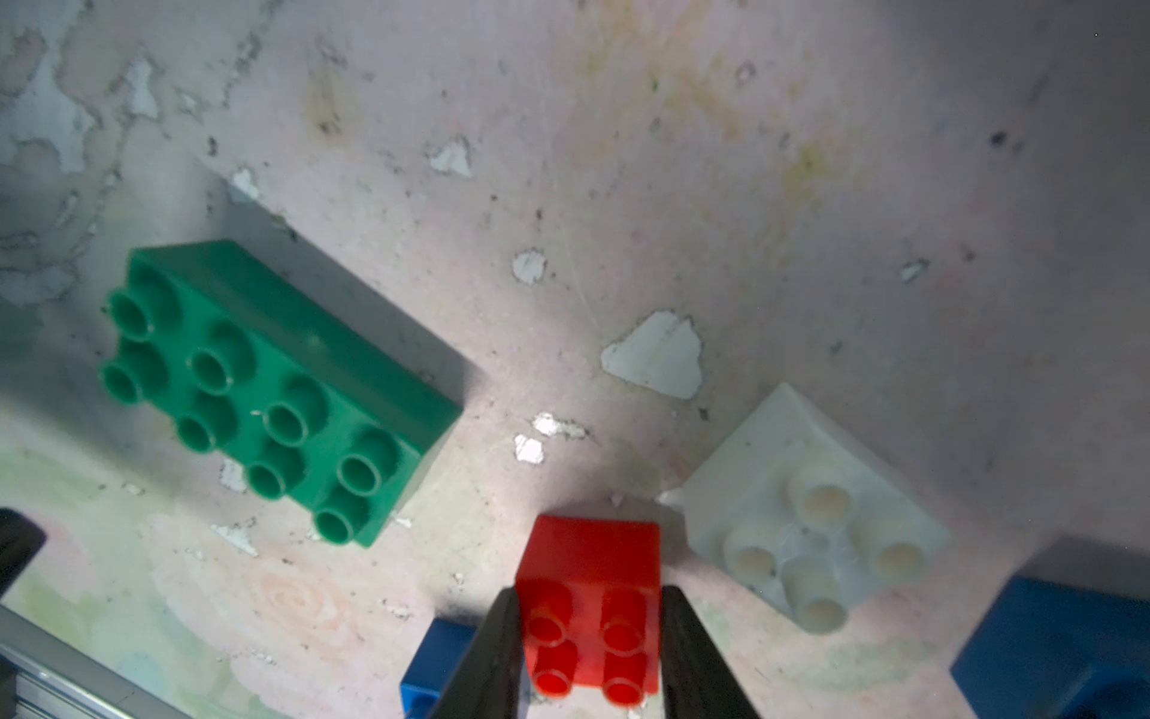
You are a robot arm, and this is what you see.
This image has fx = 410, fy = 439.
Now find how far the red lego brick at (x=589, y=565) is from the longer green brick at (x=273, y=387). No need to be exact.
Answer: Estimated: 7 cm.
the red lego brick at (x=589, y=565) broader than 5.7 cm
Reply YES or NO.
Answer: NO.
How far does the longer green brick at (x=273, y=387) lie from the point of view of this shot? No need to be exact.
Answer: The longer green brick at (x=273, y=387) sits about 8 cm away.
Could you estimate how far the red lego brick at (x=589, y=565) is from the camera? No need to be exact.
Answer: It's roughly 9 cm from the lens.
